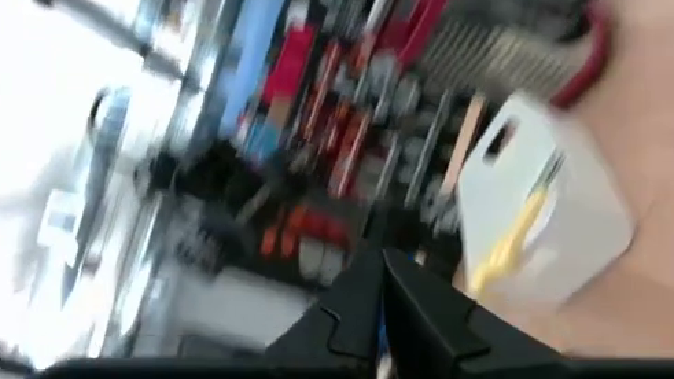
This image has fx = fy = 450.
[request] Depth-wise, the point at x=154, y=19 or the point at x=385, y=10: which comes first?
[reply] point at x=385, y=10
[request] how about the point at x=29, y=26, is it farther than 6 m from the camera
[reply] no
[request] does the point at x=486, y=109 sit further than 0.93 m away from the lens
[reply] no
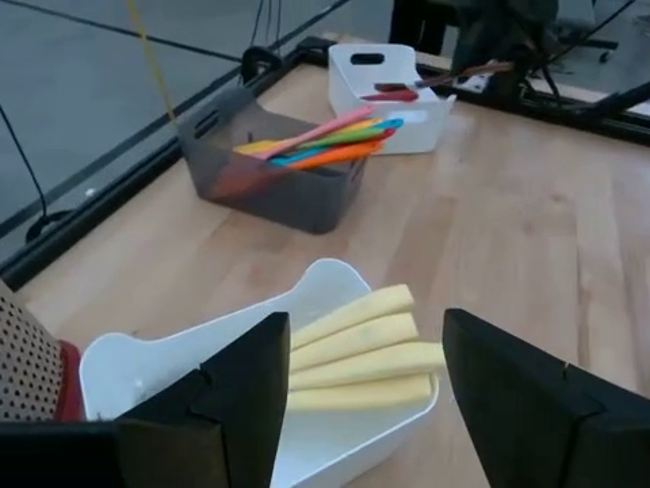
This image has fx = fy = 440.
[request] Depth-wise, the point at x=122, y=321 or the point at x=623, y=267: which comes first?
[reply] point at x=122, y=321
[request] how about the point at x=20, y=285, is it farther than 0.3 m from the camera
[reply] yes
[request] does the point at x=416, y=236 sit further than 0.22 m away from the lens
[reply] yes
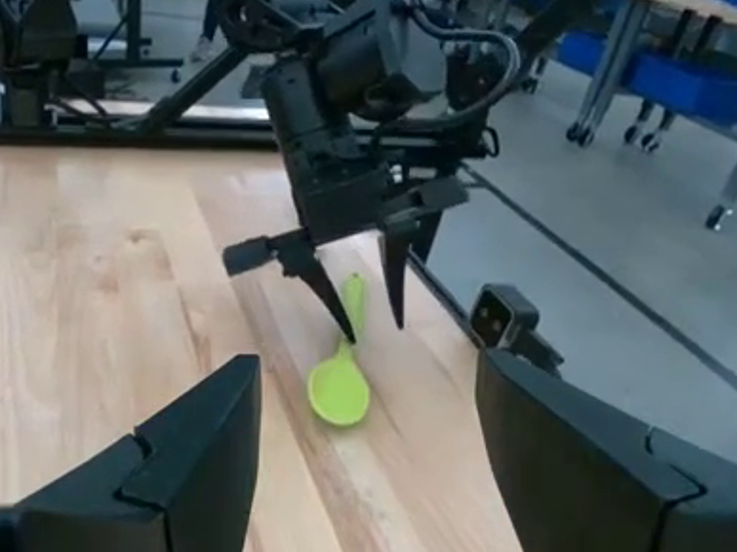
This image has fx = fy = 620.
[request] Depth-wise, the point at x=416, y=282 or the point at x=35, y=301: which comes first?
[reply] point at x=35, y=301
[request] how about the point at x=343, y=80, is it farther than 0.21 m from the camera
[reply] yes
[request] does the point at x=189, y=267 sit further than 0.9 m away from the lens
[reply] no
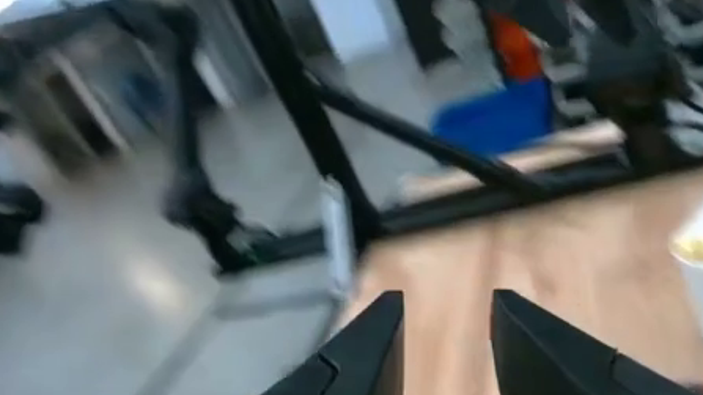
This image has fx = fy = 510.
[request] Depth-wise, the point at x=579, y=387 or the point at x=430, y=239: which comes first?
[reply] point at x=579, y=387
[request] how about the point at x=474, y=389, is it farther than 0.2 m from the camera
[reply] yes
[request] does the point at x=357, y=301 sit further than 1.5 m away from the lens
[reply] no
